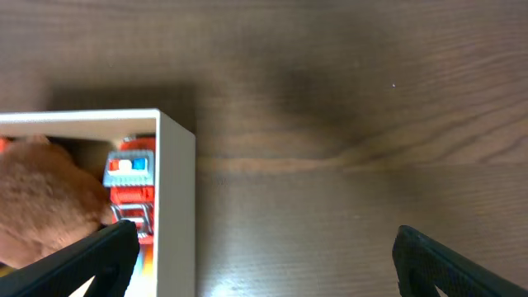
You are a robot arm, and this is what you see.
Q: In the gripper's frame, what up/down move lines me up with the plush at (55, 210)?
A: Down: 2.3 in
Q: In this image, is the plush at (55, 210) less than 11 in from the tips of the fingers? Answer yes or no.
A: Yes
